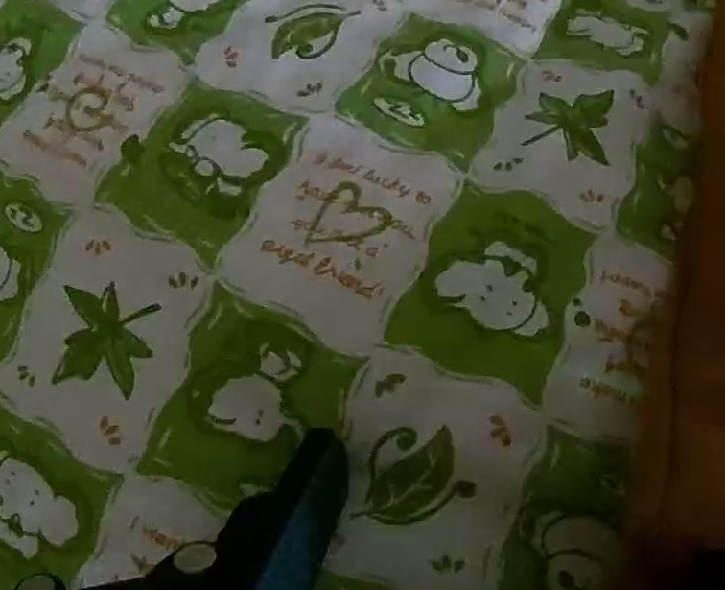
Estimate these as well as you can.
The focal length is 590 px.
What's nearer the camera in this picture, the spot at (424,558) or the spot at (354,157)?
The spot at (424,558)

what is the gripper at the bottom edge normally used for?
grabbing and holding objects

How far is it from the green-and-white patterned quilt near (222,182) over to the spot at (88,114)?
About 0.046 m

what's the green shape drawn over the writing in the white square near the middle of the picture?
a heart

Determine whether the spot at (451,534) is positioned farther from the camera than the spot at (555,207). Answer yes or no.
No

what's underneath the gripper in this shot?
a green and white patterned cloth

